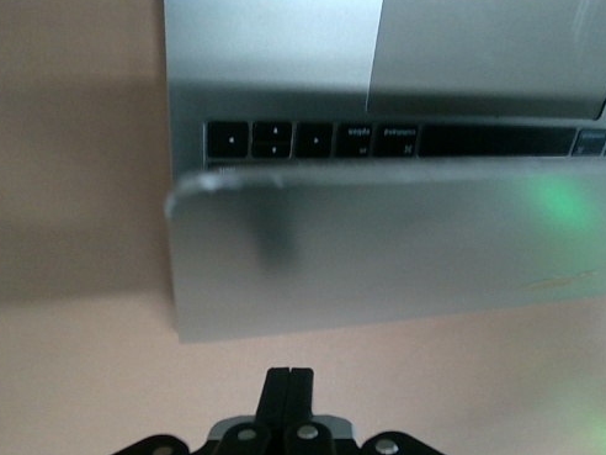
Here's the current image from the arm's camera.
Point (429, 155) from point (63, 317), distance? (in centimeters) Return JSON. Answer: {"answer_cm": 19.5}
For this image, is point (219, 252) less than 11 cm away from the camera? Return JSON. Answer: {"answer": false}
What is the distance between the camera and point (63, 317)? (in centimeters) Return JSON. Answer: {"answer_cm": 23.6}
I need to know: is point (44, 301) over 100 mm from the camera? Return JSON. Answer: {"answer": true}
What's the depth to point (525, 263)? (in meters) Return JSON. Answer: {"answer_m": 0.293}
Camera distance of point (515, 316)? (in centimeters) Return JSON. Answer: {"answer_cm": 32.4}
